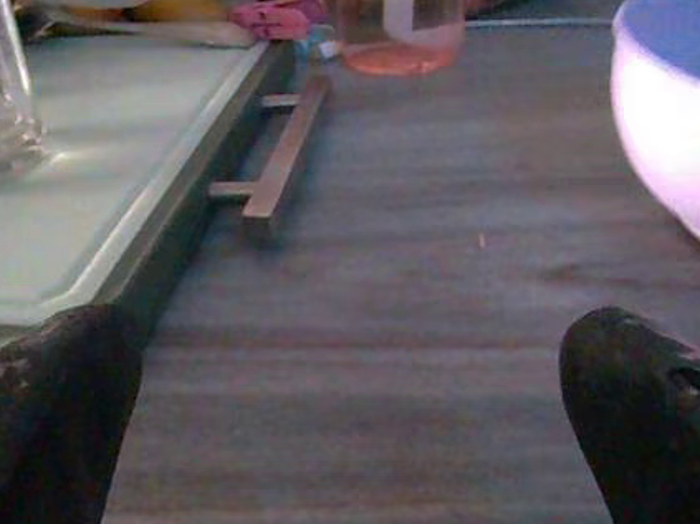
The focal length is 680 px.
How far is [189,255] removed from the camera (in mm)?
229

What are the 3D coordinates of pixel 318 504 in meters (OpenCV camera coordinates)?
(-0.007, 0.056, 0.151)

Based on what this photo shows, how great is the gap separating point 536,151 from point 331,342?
134 mm

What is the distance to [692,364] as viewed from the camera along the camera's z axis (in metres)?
0.08

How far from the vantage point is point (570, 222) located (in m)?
0.23

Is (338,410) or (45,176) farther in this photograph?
(45,176)

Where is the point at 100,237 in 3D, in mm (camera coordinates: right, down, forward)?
(-79, -8, 210)

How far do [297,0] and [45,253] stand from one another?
0.22 m

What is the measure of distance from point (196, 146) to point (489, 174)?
11.3cm

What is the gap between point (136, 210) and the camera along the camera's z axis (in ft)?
0.73

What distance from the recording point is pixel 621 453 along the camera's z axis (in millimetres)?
84

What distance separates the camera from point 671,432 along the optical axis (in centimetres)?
7.3

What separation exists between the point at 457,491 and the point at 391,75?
0.25 m

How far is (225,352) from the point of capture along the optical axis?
191 millimetres

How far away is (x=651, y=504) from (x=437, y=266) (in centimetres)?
14.6

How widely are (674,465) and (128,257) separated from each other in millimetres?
165

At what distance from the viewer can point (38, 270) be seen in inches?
7.80

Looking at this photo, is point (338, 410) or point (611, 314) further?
point (338, 410)

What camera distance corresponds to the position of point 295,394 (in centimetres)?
17.8

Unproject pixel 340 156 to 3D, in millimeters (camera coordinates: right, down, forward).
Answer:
(-4, -44, 282)

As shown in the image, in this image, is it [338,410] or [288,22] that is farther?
[288,22]

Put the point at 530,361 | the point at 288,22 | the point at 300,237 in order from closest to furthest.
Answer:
the point at 530,361
the point at 300,237
the point at 288,22

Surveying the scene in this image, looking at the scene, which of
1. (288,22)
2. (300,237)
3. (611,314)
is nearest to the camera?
(611,314)
